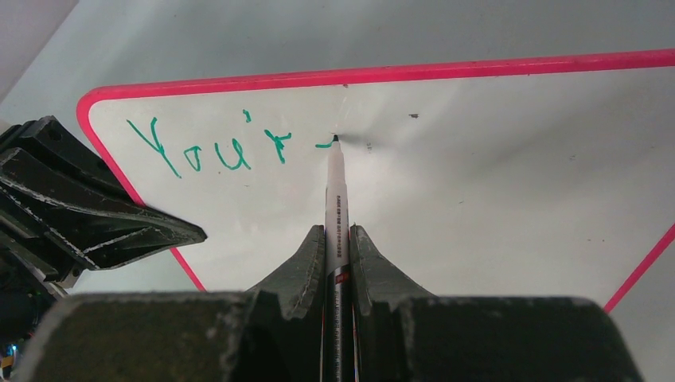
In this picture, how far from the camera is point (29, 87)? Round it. 48 cm.
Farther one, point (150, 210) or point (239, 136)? Point (150, 210).
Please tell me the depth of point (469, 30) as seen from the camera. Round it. 39 cm.
